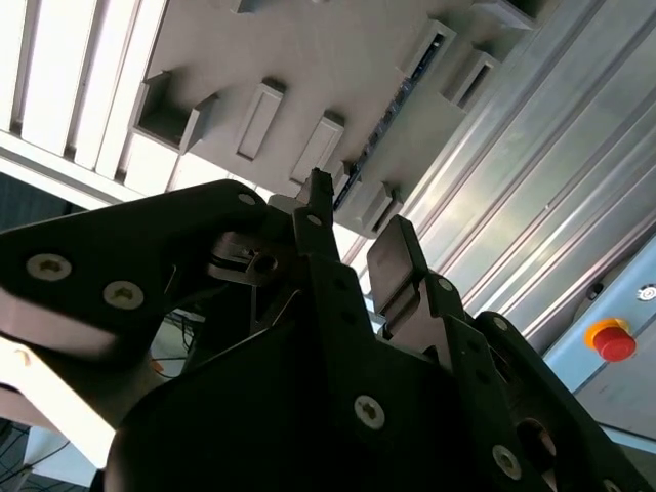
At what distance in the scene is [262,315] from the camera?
0.111 m

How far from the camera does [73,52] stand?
10.80 inches

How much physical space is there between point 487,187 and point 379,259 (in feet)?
0.666

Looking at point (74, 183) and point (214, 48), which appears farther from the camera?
point (74, 183)

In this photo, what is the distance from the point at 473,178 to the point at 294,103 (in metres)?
0.149

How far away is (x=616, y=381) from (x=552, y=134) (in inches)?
10.11

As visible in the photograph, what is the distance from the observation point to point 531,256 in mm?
353

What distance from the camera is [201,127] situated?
0.280m

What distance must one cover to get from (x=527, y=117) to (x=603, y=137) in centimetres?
6.2

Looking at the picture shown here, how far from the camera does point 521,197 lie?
0.325m

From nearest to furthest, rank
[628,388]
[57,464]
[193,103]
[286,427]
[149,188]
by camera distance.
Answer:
1. [286,427]
2. [193,103]
3. [149,188]
4. [628,388]
5. [57,464]

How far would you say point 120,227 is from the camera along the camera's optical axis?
8.2 cm

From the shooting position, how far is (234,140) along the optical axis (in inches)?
11.34

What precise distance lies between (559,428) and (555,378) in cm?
1.6

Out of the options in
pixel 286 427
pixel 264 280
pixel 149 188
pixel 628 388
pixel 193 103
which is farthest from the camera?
pixel 628 388

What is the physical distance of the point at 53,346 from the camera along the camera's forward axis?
0.065 metres

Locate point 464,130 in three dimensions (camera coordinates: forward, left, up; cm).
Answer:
(29.9, -10.2, 8.3)

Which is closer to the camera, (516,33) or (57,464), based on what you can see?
(516,33)

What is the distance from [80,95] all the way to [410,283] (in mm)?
285

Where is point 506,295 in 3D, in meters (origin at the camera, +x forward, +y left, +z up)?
(0.376, -0.167, -0.049)

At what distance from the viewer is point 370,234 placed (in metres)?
0.336

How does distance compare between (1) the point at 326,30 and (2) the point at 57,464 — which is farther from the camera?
(2) the point at 57,464

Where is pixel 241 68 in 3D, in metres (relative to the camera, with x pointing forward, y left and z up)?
(0.272, 0.058, 0.118)
